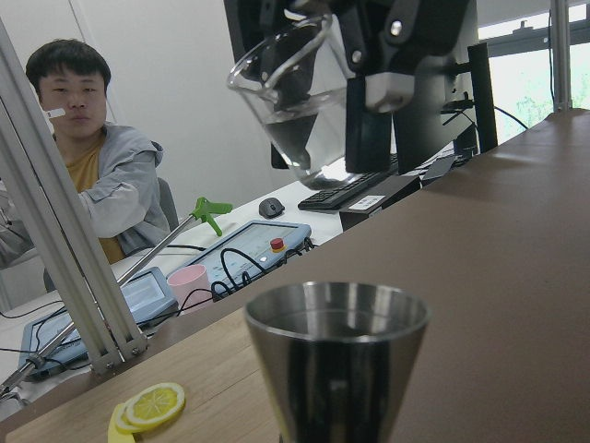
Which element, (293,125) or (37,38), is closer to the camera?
(293,125)

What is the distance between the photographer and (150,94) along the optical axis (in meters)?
2.354

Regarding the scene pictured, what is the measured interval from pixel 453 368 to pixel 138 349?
37.8 cm

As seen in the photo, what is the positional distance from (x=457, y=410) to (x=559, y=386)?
0.286 ft

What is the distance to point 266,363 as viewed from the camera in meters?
0.123

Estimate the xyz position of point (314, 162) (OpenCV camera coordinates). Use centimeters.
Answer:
(0.8, -2.6, 18.3)

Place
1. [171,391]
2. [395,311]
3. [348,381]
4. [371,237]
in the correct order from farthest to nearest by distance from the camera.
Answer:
1. [371,237]
2. [171,391]
3. [395,311]
4. [348,381]

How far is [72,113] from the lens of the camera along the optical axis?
112.6 cm

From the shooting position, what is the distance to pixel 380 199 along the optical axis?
95.9 cm

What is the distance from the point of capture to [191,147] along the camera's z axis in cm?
252.8

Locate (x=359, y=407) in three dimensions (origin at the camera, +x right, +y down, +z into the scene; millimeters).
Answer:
(18, 51, 118)

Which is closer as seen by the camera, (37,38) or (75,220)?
(75,220)

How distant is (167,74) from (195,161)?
503mm

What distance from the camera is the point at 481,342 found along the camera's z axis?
1.408 feet

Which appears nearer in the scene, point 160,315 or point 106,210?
point 160,315

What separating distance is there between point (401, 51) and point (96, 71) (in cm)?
117.5

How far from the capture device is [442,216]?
720 mm

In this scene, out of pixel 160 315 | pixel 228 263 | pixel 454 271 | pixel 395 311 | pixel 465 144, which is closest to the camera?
pixel 395 311

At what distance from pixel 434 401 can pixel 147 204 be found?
106.2 centimetres

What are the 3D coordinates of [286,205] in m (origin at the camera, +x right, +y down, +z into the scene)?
(-0.028, -0.056, 1.292)

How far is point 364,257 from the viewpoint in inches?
25.63

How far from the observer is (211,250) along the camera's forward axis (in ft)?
3.399

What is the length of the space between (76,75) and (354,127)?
3.740 ft
